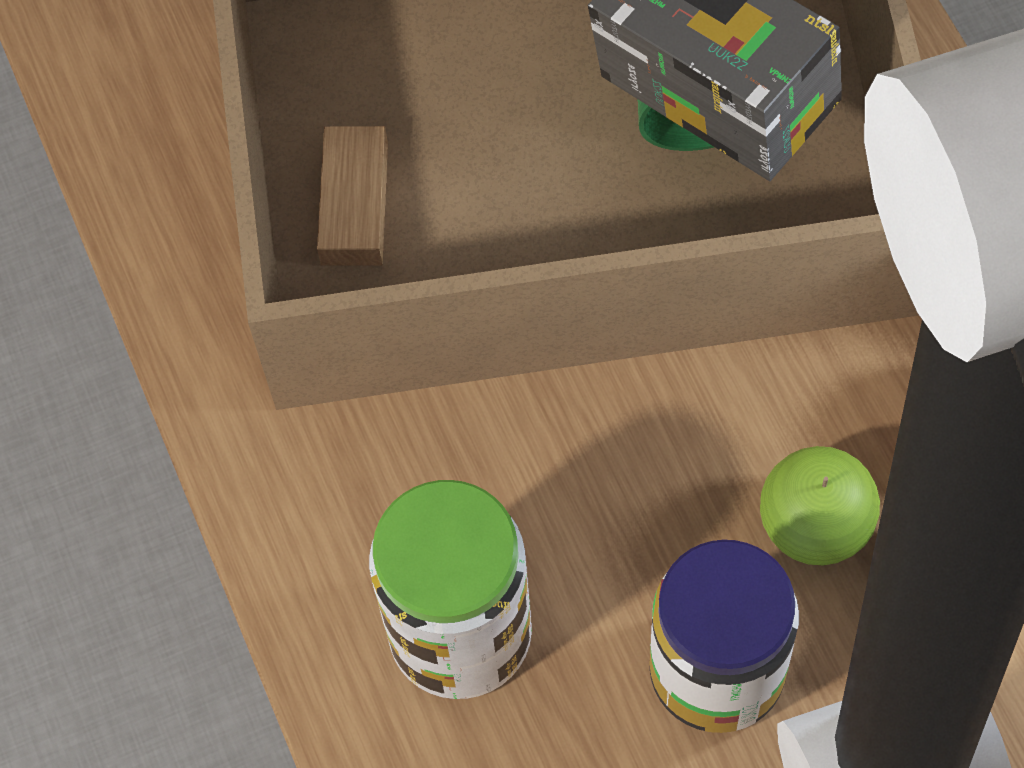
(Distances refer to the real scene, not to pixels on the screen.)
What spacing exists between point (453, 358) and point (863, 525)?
0.257 meters

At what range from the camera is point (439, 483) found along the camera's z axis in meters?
1.210

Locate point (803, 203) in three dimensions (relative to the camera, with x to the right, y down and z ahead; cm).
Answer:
(18.0, -11.1, 142.9)

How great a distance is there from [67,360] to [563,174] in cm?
95.1

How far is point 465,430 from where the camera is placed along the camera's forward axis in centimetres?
137.8

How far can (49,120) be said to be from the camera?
1477 mm

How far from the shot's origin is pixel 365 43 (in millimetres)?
1488

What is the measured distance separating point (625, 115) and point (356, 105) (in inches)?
6.71

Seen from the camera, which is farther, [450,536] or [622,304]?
[622,304]

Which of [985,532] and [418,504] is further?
[418,504]

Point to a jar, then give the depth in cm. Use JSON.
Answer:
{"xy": [722, 635], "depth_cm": 119.8}

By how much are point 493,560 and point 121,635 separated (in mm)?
1029

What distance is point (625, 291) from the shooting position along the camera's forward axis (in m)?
1.311

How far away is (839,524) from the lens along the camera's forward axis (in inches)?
50.61

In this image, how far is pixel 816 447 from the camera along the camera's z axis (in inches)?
51.69

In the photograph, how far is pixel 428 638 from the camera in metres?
1.208

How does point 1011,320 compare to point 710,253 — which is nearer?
point 1011,320

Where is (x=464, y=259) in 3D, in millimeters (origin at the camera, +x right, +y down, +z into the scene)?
(-29, -76, 1421)
